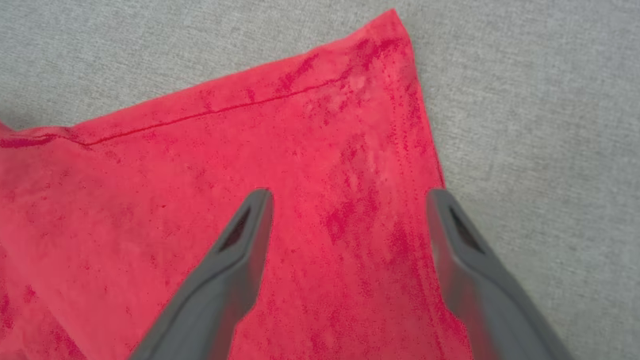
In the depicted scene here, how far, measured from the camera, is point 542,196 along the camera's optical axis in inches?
7.04

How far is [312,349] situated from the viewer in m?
0.18

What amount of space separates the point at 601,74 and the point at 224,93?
19.6 centimetres

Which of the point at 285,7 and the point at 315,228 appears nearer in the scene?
the point at 315,228

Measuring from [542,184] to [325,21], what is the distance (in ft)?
0.46

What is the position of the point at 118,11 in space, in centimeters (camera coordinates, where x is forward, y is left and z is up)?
(23.9, 12.2, 10.2)

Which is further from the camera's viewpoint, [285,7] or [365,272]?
[285,7]

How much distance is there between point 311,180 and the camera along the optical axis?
7.68 inches

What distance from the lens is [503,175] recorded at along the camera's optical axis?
0.18 metres

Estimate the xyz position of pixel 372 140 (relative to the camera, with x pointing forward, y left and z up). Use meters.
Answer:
(0.193, -0.026, 0.020)

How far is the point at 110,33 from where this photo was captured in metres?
0.24

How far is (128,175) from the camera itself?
214 millimetres

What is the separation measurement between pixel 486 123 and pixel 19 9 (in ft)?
0.97

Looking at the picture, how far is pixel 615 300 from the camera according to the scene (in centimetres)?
16.7

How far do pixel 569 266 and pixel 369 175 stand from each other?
0.10 meters

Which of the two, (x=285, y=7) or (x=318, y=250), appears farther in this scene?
(x=285, y=7)

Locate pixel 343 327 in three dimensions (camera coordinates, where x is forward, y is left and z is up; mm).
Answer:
(182, -11, -69)

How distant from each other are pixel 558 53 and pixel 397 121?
92 mm

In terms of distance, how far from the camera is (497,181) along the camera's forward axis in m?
0.18

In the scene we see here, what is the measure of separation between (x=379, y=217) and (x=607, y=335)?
4.56 inches

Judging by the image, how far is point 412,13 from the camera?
0.684ft
